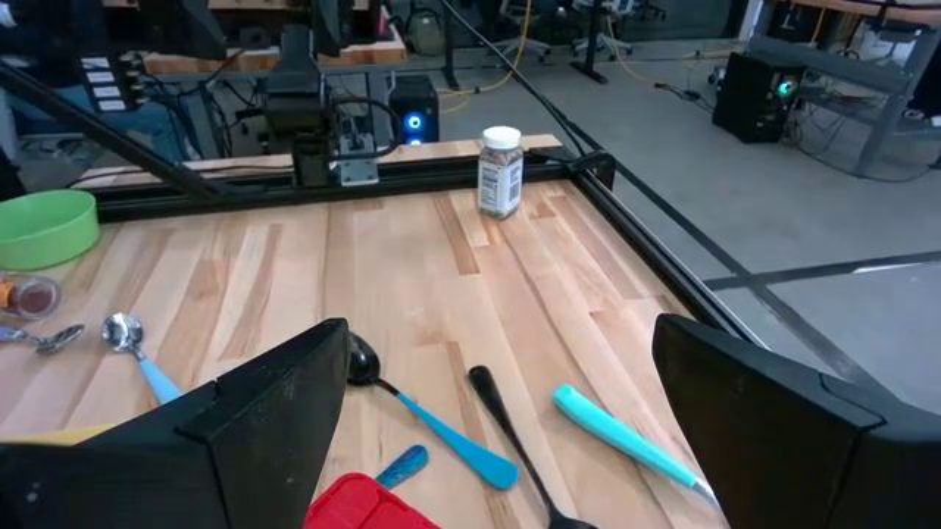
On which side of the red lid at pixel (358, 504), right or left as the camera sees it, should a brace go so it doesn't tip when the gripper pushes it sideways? Left.
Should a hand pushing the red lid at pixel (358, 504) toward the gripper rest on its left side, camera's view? Yes.
